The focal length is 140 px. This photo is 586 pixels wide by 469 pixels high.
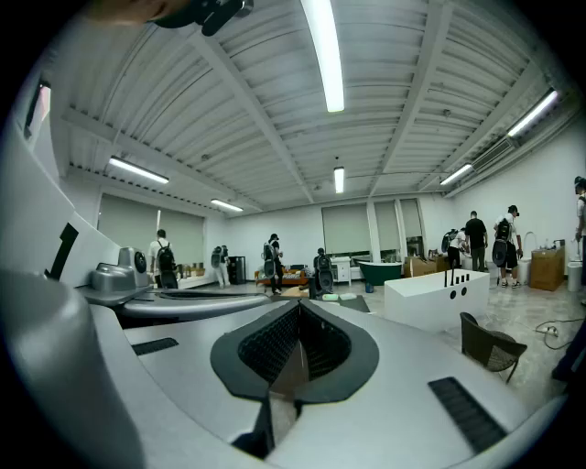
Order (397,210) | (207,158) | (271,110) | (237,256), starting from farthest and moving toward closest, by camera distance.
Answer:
(237,256)
(397,210)
(207,158)
(271,110)

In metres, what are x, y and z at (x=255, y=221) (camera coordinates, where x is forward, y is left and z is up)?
(5.212, 1.636, 0.484)

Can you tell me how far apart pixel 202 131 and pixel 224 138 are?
349mm

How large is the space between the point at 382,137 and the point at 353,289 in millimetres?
3450

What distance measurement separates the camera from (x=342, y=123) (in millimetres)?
1617

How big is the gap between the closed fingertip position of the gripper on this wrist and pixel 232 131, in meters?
2.363

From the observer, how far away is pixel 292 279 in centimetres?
390.1

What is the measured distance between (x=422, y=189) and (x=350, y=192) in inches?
90.90

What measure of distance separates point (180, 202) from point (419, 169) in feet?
22.885

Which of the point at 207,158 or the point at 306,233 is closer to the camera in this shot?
the point at 207,158

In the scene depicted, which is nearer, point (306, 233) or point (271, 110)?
point (271, 110)

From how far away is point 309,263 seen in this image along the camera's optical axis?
4.539 meters

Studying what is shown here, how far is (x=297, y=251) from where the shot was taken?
4688 mm

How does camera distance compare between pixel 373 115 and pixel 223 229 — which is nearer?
pixel 373 115

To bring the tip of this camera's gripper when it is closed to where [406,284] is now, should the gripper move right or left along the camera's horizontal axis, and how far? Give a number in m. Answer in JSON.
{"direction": "right", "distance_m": 1.469}

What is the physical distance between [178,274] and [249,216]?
3.274 metres

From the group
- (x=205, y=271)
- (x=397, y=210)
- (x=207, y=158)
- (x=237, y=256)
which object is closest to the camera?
(x=207, y=158)

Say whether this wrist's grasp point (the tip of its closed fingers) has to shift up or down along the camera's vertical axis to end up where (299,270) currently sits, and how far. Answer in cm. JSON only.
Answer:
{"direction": "down", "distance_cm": 109.7}

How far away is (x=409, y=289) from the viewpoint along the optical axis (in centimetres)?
133.7

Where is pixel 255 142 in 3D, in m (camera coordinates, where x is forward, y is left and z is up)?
(1.933, 0.677, 1.466)

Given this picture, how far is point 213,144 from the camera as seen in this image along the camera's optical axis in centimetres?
179.4

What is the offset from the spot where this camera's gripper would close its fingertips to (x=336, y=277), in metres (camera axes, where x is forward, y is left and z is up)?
(3.716, -1.117, -1.204)

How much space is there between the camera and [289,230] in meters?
4.834

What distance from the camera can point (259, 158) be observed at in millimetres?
2369

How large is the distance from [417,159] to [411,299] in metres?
2.970

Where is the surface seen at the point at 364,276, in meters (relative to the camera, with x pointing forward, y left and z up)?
(3.539, -1.856, -1.183)

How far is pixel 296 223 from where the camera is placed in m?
4.807
